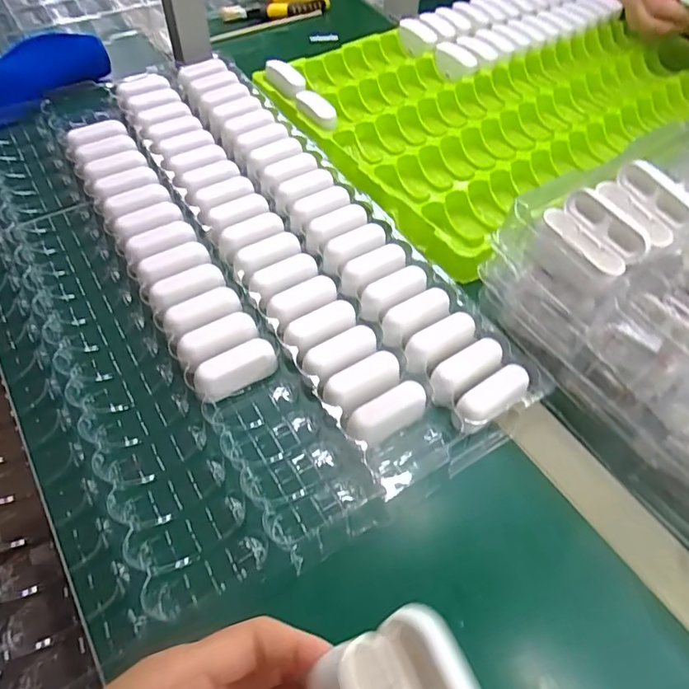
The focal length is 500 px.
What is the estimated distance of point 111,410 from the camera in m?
0.368

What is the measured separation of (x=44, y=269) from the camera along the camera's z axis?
17.53 inches

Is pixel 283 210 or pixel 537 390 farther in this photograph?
pixel 283 210

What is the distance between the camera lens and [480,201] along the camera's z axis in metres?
0.536

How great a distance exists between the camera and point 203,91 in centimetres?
58.4

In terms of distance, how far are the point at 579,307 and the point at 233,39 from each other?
26.18 inches

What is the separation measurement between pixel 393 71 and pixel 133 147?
33.8 cm

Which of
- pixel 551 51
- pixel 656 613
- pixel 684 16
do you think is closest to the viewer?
pixel 656 613

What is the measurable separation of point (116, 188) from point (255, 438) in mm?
289

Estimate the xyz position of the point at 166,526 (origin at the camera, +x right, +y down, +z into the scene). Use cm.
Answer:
(-11.5, 11.8, 32.5)

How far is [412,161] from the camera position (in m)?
0.543

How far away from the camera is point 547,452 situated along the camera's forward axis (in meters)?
0.370

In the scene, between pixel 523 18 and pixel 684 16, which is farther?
pixel 523 18

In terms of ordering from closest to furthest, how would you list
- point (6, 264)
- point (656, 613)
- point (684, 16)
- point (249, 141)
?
point (656, 613), point (6, 264), point (249, 141), point (684, 16)

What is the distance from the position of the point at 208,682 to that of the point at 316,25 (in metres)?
0.864

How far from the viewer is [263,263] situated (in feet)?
1.423

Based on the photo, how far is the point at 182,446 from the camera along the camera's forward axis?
1.178 feet

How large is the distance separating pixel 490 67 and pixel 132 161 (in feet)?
1.475

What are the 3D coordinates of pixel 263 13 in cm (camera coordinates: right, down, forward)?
(-12.3, -49.9, 75.8)

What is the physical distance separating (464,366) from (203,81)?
466 mm

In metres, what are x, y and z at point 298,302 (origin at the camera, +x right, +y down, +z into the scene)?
(-0.037, -0.034, 0.408)

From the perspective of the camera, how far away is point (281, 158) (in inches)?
20.26

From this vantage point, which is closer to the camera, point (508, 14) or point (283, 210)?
point (283, 210)
